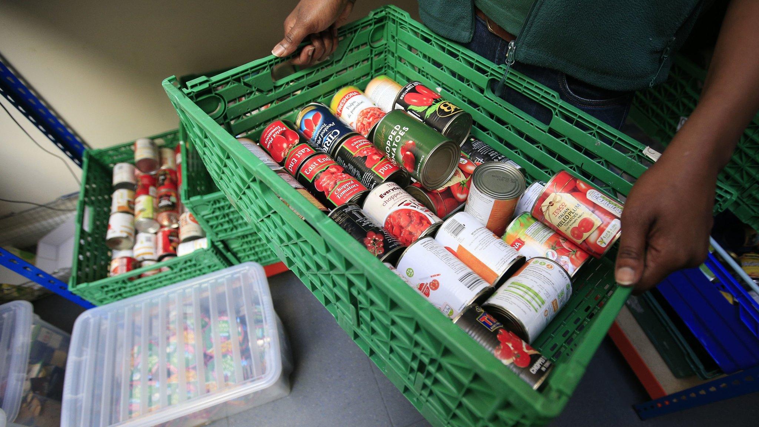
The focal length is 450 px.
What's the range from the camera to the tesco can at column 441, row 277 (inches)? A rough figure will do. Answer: 20 inches
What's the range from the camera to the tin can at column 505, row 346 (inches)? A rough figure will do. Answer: 18 inches
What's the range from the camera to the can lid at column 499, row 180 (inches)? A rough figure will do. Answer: 24 inches
